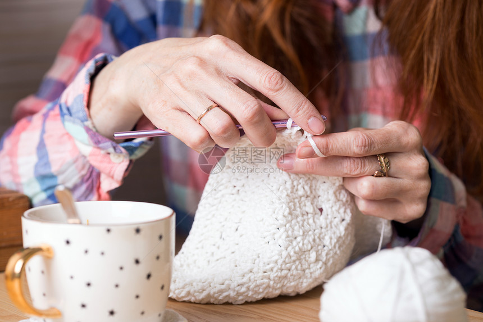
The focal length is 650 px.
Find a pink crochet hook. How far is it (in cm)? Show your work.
Location: (163, 132)
Endpoints: (114, 135), (326, 118)
Apparent size = √((326 − 114)² + (135 − 118)²) = 213 px
True size ≈ 16.0 cm
Depth = focal length × true size / apparent size = 650 × 16.0 / 213 = 48.8 cm
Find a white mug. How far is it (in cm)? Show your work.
Location: (96, 262)
Endpoints: (5, 273), (173, 253)
Apparent size = √((173 − 5)² + (273 − 253)²) = 169 px
True size ≈ 10.4 cm
Depth = focal length × true size / apparent size = 650 × 10.4 / 169 = 40.0 cm
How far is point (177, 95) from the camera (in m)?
0.501
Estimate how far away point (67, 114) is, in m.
0.641
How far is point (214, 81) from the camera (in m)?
0.479
